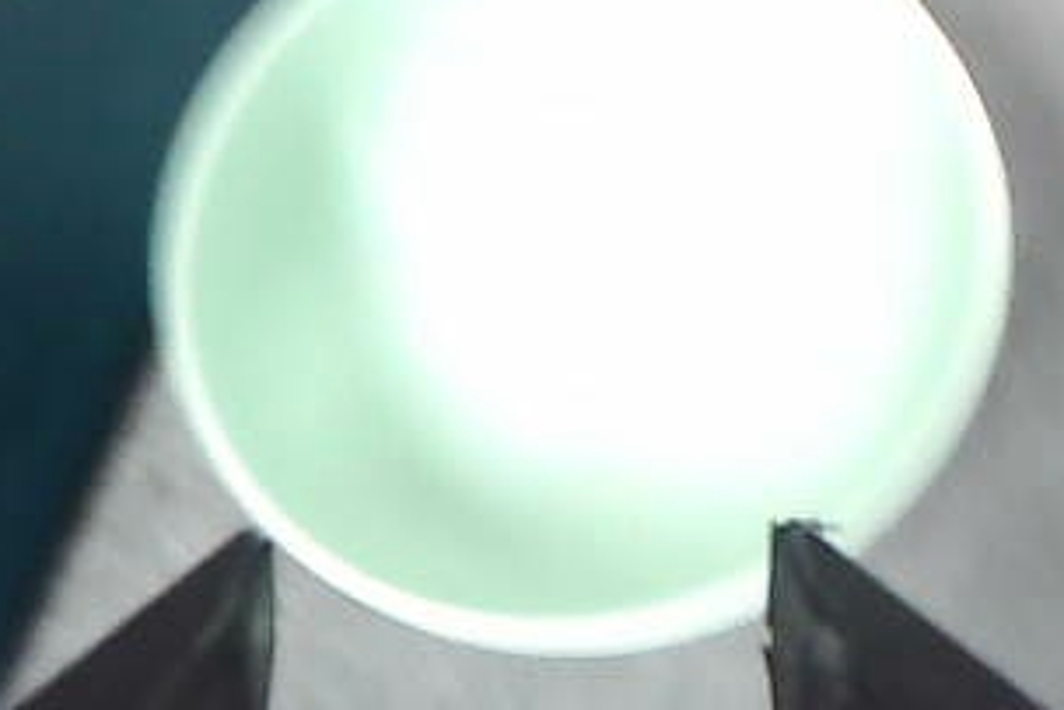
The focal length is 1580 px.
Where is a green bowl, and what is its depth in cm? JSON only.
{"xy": [589, 222], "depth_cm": 31.5}
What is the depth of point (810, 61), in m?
0.299
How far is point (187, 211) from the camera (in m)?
0.271
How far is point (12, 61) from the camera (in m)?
0.345
